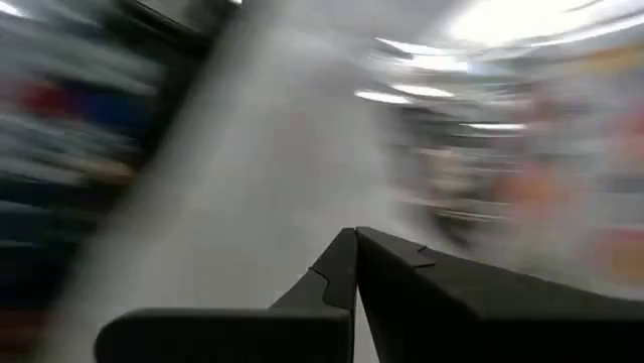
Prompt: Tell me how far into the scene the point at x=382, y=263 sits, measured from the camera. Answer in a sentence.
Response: The camera's distance to the point at x=382, y=263 comes out to 78 mm.

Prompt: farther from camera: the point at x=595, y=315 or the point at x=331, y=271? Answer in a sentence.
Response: In terms of distance to the camera, between the point at x=595, y=315 and the point at x=331, y=271 the larger belongs to the point at x=331, y=271.

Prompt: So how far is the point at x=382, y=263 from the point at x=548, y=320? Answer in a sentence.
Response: The point at x=548, y=320 lies at a distance from the point at x=382, y=263 of about 45 mm.

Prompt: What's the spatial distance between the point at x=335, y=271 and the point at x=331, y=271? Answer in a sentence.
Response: The point at x=331, y=271 lies at a distance from the point at x=335, y=271 of about 1 mm.

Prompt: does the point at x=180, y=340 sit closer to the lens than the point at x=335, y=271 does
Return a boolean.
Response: true

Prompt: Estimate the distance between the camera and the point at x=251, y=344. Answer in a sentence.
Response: The camera sees the point at x=251, y=344 at a depth of 35 mm.

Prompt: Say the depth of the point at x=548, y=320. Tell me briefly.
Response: The point at x=548, y=320 sits 34 mm from the camera.

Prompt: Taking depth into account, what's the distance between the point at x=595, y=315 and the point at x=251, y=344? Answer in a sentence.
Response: Between the point at x=595, y=315 and the point at x=251, y=344, the distance is 37 mm.

